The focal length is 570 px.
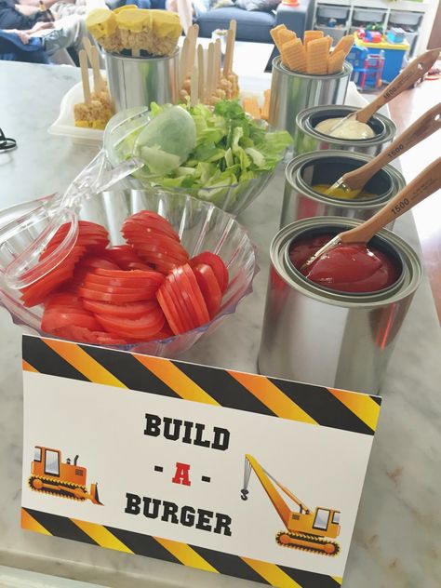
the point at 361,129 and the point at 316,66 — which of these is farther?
the point at 316,66

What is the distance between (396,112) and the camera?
13.0ft

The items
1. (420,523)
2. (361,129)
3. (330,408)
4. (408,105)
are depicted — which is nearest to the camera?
(330,408)

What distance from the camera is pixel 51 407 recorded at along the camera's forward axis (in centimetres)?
50

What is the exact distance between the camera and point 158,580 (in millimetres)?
497

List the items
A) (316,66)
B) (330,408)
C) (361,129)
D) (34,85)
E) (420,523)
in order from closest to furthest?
(330,408) → (420,523) → (361,129) → (316,66) → (34,85)

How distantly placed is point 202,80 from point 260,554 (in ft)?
3.19

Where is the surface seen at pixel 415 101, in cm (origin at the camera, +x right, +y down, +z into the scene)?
(142, -140, 415)

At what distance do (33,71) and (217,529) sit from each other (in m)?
1.45

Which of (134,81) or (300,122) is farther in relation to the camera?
(134,81)

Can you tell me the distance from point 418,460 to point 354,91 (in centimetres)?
105

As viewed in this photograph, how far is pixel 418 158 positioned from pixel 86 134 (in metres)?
2.44

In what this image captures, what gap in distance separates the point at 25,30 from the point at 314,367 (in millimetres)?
3947

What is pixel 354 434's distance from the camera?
1.50ft

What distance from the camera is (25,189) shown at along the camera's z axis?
104 cm

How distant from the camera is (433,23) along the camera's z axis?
489 centimetres

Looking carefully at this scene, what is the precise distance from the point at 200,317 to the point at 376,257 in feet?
0.64

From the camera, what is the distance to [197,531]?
49cm

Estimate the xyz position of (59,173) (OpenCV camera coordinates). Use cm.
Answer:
(-31, -23, 110)

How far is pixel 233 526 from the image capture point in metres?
0.49

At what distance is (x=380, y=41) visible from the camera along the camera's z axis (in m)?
4.49

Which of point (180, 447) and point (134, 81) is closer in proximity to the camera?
point (180, 447)

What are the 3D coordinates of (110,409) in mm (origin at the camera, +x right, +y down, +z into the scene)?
(-95, 100, 493)
